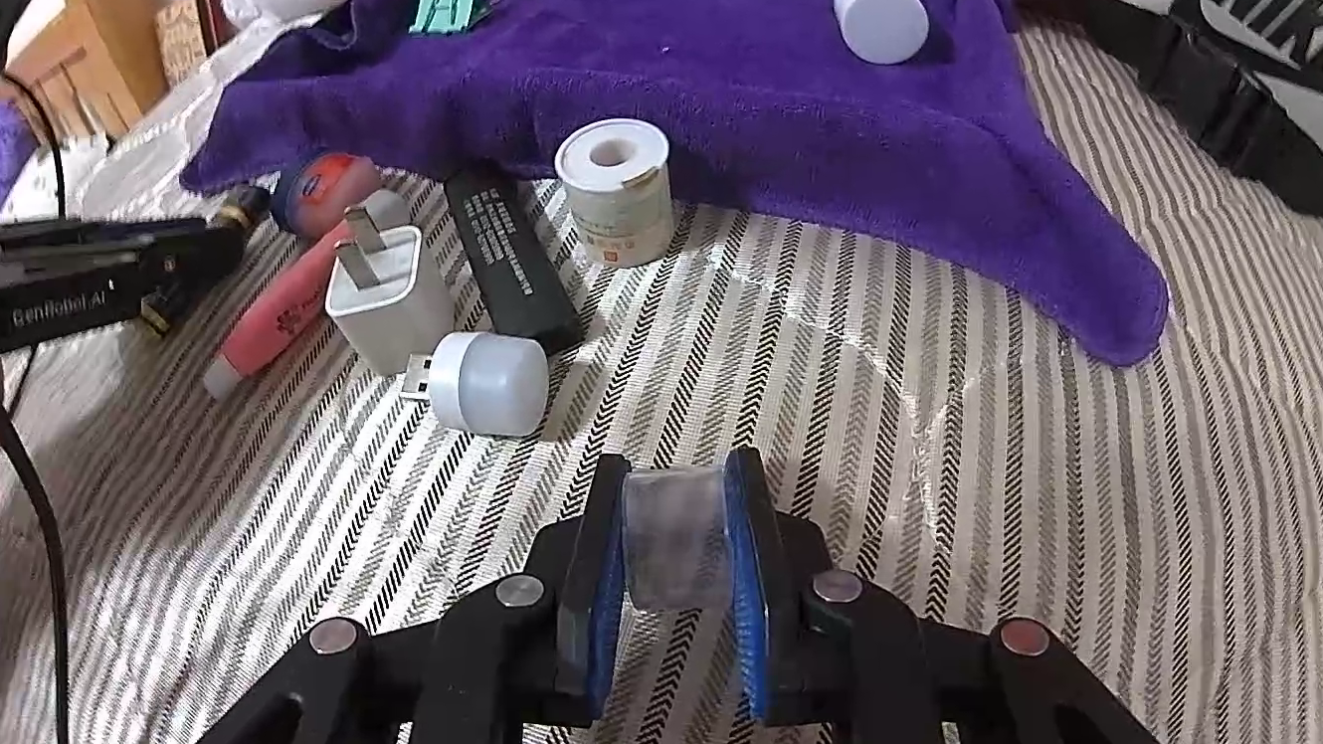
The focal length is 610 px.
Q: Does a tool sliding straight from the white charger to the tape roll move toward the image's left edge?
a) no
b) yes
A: a
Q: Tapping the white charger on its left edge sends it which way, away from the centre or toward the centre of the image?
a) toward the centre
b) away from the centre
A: a
